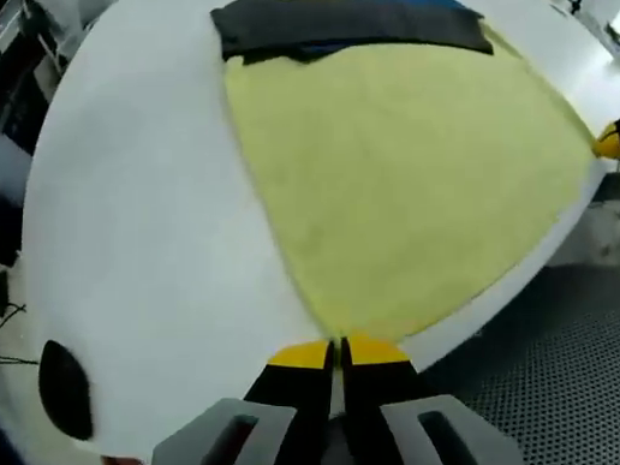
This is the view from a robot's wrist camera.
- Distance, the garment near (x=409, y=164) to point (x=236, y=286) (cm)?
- About 12.1 centimeters apart.
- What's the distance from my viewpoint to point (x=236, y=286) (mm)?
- I'd estimate 133 millimeters.
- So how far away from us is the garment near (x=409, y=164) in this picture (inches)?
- That's 5.5 inches.
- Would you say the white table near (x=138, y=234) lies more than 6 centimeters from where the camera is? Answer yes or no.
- Yes
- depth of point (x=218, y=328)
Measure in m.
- About 0.127 meters.
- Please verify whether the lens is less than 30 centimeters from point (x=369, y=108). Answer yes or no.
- Yes
